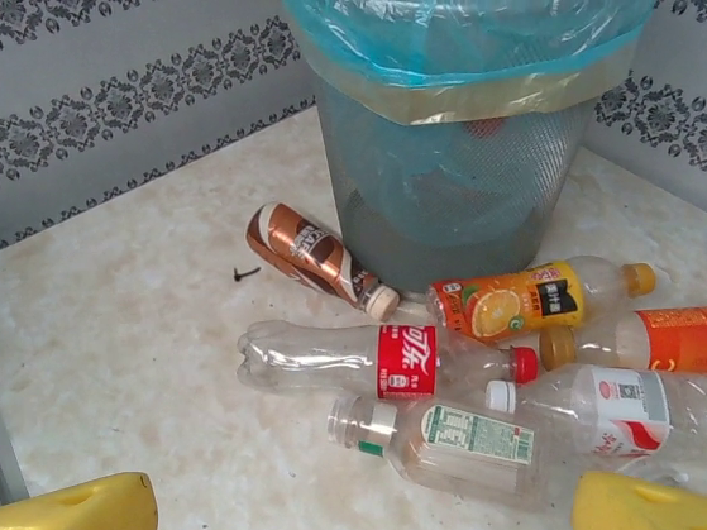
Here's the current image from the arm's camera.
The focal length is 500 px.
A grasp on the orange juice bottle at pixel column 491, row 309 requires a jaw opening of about five centimetres.
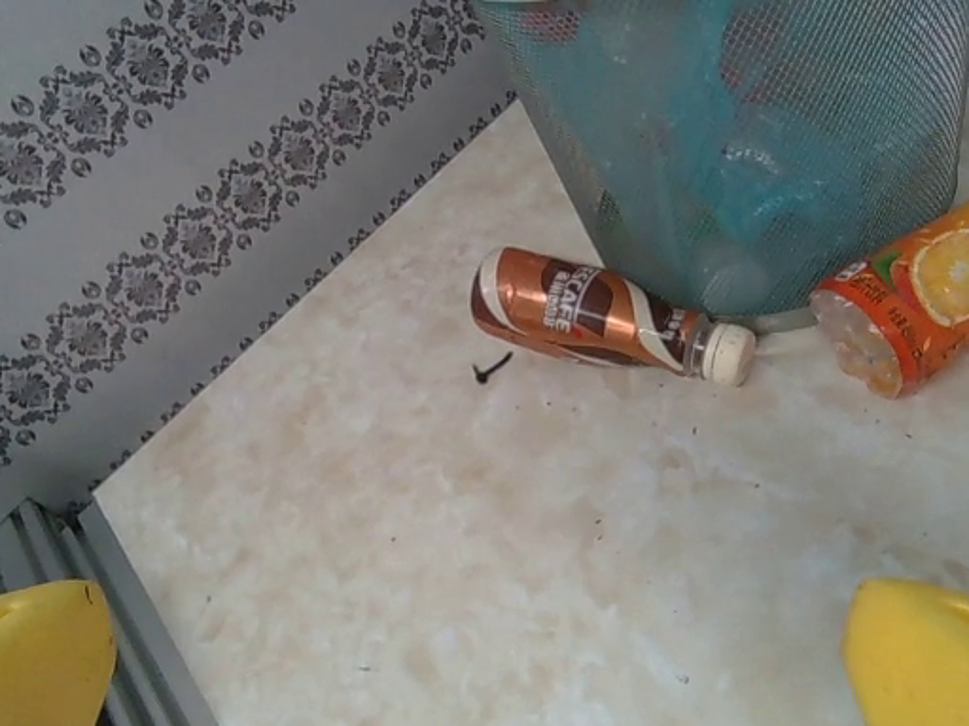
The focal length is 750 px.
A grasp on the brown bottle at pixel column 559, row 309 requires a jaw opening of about five centimetres.
